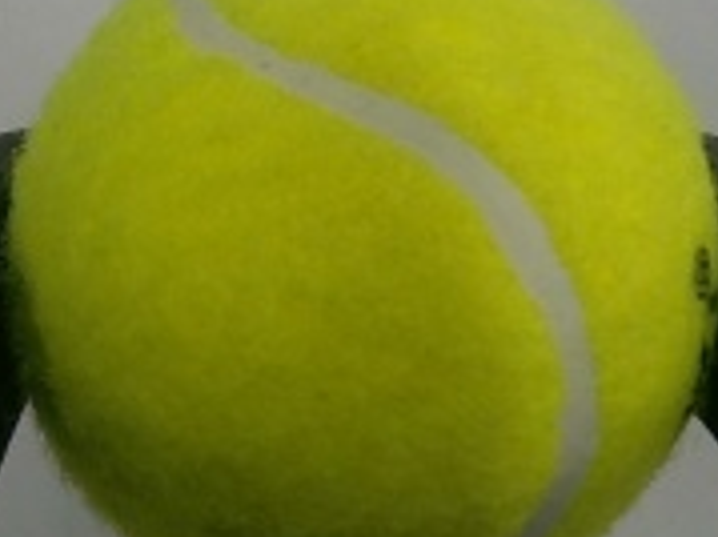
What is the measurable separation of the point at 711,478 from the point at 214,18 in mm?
150

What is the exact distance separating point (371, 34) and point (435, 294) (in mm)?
22

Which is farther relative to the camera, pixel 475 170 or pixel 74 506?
pixel 74 506

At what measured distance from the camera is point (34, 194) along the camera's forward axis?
7.9 centimetres

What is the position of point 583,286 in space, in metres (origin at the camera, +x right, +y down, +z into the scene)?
(0.017, 0.001, 0.070)

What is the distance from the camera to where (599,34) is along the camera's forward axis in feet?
0.258

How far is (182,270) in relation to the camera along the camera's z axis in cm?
6.9

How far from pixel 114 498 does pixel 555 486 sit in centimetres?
3.8

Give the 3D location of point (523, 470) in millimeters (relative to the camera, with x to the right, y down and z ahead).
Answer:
(13, 16, 71)

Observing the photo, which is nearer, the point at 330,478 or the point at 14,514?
the point at 330,478

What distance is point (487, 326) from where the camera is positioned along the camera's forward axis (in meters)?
0.068

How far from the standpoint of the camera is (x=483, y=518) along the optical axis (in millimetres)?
71

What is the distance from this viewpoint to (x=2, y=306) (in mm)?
85

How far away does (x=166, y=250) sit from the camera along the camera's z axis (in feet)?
0.226

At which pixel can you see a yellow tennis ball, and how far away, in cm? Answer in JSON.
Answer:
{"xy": [363, 266], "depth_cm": 6.7}

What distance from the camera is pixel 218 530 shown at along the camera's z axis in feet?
0.239

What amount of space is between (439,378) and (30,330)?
0.039m
